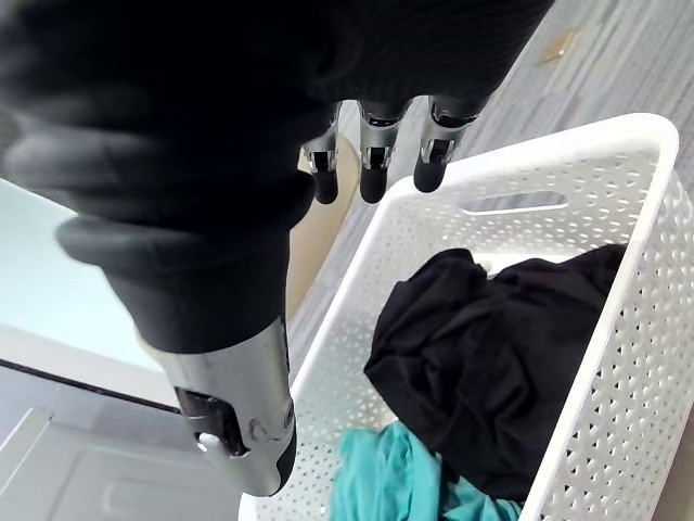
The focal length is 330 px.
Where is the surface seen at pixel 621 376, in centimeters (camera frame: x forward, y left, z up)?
(15.9, -13.9, -5.1)

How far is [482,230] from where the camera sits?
33.2 cm

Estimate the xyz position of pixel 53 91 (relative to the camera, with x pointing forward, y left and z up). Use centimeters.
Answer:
(3.7, 3.2, 2.1)

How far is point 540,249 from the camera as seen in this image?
311 mm

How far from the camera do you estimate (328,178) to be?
0.143 m

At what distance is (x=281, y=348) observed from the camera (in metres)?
0.076

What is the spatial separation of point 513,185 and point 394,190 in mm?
121

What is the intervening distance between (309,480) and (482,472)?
172 millimetres

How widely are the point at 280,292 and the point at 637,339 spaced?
188mm

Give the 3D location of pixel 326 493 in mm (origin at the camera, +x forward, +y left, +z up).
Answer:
(334, 11, -225)

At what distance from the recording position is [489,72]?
0.208 ft

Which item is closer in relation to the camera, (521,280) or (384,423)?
(521,280)

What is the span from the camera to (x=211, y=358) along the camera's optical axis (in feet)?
0.210

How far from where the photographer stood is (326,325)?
33.3 cm

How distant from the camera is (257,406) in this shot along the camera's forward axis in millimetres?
75

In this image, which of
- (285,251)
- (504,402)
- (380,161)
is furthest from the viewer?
(504,402)

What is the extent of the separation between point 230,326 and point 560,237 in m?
0.311

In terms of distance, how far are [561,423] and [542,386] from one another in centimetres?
8.2

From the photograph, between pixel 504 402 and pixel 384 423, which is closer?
pixel 504 402

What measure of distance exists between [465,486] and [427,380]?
0.280ft

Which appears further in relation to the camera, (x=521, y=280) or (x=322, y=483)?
(x=322, y=483)

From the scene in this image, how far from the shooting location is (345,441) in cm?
34.0

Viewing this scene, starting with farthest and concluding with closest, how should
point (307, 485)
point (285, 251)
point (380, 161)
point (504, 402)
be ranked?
1. point (307, 485)
2. point (504, 402)
3. point (380, 161)
4. point (285, 251)
